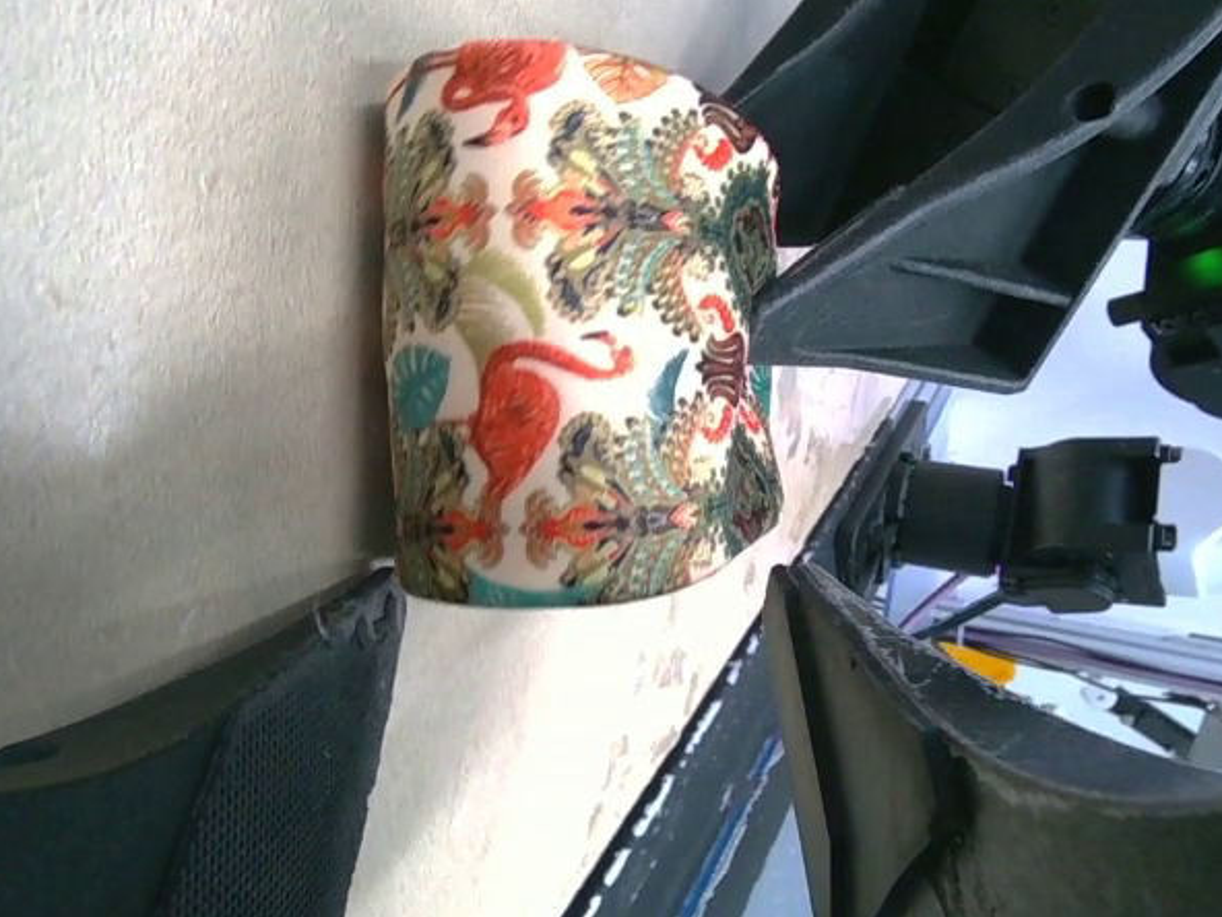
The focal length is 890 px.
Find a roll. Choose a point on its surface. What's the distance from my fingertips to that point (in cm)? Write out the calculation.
Where the fingertips would meet: pixel (600, 586), depth ≈ 14.8 cm
Roll: pixel (581, 180), depth ≈ 12.3 cm
Ahead = object depth - fingertip depth = 12.3 - 14.8 = -2.5 cm
Right of the fingertips ≈ -0.1 cm
Down from the fingertips ≈ -6.0 cm
Total distance = sqrt(ahead^2 + right^2 + down^2) = sqrt((-2.5)^2 + (-0.1)^2 + (-6.0)^2) = 6.5 cm
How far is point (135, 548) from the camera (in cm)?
10.8
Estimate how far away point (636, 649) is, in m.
0.250
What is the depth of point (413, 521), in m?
0.128
